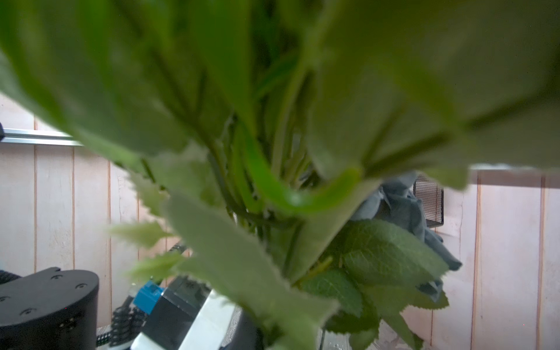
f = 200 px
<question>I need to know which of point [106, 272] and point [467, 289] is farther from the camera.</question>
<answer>point [106, 272]</answer>
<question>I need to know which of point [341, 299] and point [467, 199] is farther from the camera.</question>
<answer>point [467, 199]</answer>
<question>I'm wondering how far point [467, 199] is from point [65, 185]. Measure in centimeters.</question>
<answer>96.4</answer>
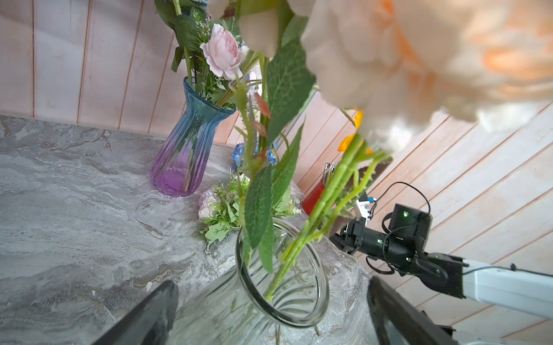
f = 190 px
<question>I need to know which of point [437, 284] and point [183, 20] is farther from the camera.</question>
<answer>point [437, 284]</answer>
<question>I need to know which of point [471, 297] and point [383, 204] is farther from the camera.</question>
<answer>point [383, 204]</answer>
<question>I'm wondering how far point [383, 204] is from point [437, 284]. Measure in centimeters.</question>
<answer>33.1</answer>
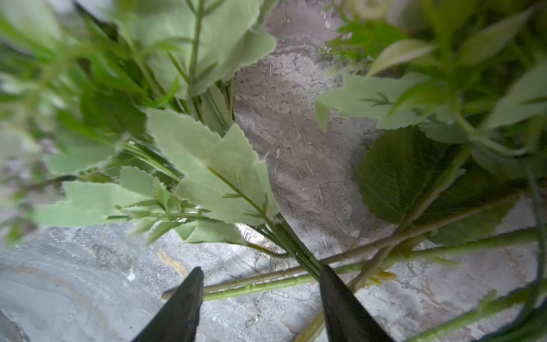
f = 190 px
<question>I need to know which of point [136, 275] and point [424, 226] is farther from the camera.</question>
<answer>point [136, 275]</answer>
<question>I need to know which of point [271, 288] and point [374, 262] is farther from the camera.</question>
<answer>point [271, 288]</answer>
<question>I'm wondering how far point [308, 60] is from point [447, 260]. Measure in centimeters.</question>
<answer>15.9</answer>
